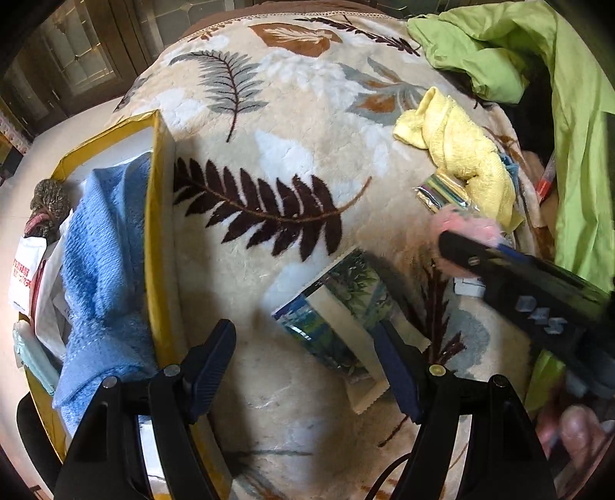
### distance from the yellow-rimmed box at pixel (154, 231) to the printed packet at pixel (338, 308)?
4.6in

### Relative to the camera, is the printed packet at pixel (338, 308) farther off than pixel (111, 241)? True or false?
True

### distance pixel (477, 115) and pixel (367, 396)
14.1in

